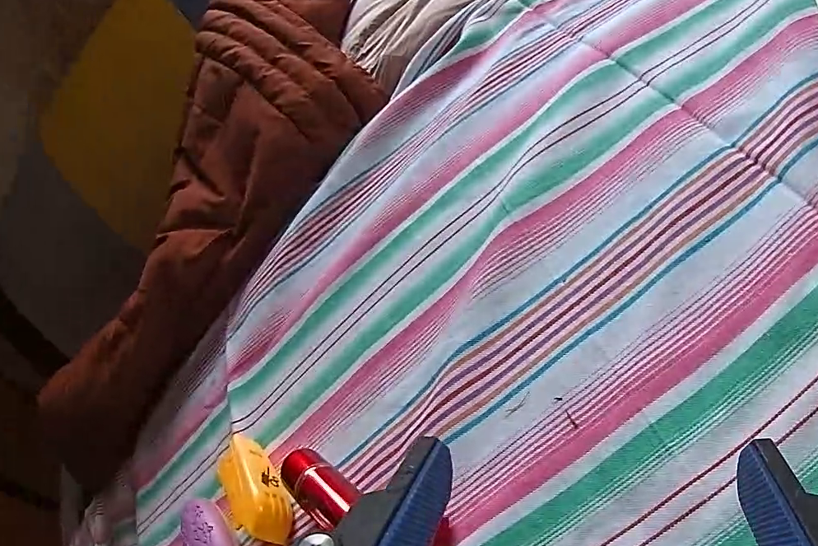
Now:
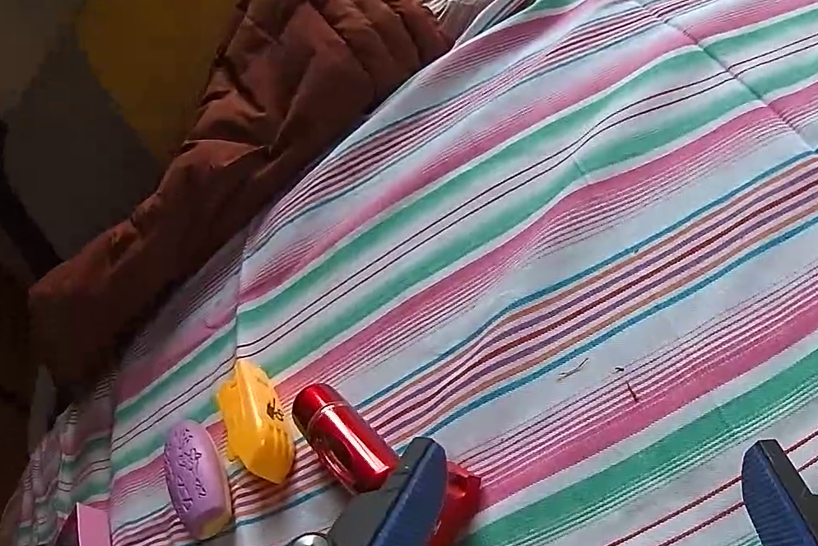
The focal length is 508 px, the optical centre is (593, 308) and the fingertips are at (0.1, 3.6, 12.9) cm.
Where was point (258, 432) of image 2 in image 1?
[255, 500]
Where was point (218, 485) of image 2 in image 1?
out of view
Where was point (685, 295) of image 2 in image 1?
[612, 316]
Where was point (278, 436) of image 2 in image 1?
[275, 501]
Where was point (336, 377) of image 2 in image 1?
[319, 440]
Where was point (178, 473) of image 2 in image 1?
out of view
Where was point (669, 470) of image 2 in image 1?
[612, 491]
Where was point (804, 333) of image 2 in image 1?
[731, 336]
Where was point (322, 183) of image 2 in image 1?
[284, 257]
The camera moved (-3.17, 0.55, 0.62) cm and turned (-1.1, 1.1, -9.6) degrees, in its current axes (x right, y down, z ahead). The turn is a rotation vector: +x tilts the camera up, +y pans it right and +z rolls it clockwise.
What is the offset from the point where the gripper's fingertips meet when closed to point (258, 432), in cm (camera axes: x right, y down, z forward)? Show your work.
In image 1: (255, 500)
Lens distortion: too large to triangulate
Estimated depth ≈ 19.1 cm
Right of the camera ≈ -15.4 cm
Down from the camera ≈ 5.7 cm
From the fingertips = (right, down, depth) - fingertips = (-15.4, 5.7, 19.1) - (0.1, 3.6, 12.9) = (-15.5, 2.1, 6.2) cm
Between the fingers? no
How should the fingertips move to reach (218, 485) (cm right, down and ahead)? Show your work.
In image 1: out of view, so can't triangulate
Estimated depth ≈ 19.5 cm
Right of the camera ≈ -19.2 cm
Down from the camera ≈ 9.1 cm
From the fingertips = (right, down, depth) - fingertips = (-19.2, 9.1, 19.5) - (0.1, 3.6, 12.9) = (-19.3, 5.5, 6.6) cm
Between the fingers? no
